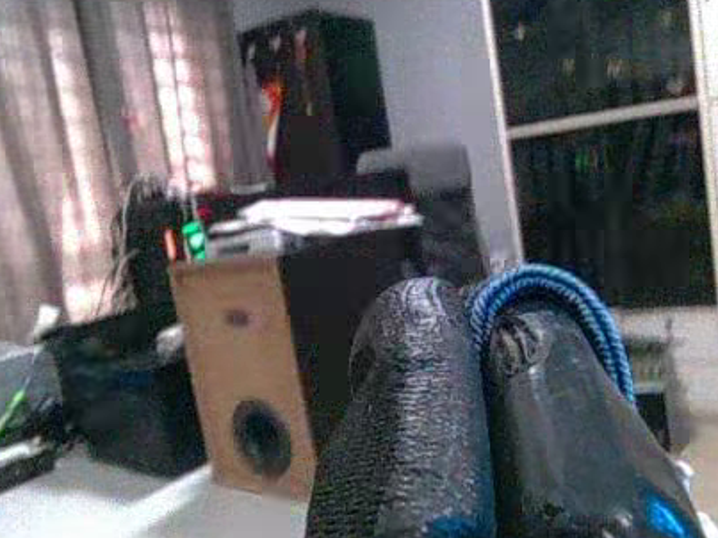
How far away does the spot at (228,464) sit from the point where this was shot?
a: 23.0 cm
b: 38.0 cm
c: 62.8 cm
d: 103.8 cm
d
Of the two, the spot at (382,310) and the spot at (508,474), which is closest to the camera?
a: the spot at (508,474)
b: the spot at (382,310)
a
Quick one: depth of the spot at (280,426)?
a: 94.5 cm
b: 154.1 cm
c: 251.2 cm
a
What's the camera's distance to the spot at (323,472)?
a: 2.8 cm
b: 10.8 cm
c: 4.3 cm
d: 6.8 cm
d
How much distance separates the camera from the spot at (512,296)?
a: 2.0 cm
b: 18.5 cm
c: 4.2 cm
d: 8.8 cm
d
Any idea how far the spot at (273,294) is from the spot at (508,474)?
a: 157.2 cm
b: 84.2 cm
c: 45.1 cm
b
